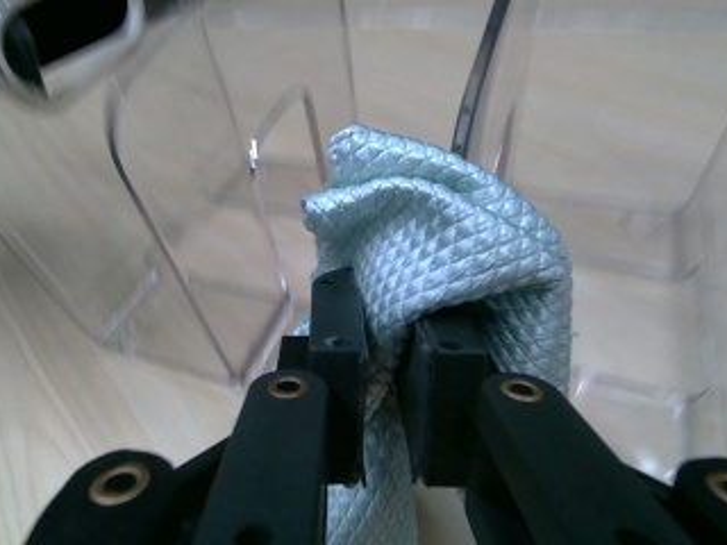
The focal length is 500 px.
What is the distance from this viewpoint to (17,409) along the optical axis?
20.2 cm

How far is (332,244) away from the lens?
0.321ft

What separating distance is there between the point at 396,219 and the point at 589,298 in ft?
0.491

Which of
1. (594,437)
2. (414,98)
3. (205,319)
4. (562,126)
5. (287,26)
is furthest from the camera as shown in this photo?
(287,26)

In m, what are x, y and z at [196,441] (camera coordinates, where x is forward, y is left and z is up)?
(0.185, 0.064, -0.065)

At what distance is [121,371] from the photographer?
0.688 feet

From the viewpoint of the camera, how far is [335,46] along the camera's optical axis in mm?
391

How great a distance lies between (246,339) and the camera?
0.214 m

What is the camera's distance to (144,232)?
0.269 meters

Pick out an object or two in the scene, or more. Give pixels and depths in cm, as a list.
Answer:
- pale-blue quilted cloth [435, 244]: 8.5 cm

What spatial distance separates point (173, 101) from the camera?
0.364 m

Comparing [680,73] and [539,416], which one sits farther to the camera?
[680,73]

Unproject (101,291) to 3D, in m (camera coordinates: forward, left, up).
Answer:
(0.242, 0.134, -0.010)

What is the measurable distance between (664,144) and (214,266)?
24.1 centimetres

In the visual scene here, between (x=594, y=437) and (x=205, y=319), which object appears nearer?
(x=594, y=437)

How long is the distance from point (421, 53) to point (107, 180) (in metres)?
0.238

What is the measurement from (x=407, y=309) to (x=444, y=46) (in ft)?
1.098

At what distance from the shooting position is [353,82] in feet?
1.142
